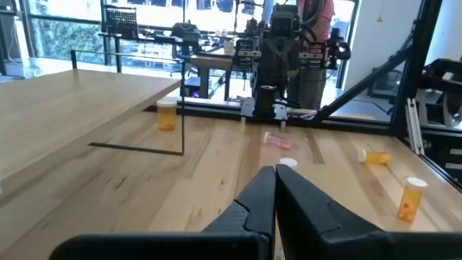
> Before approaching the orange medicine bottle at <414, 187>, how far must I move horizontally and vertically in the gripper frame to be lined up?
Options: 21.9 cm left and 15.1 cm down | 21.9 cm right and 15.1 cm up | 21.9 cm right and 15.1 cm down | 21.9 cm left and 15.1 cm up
21.9 cm right and 15.1 cm down
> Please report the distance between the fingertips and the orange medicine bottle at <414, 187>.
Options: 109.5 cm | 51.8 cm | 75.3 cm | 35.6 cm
35.6 cm
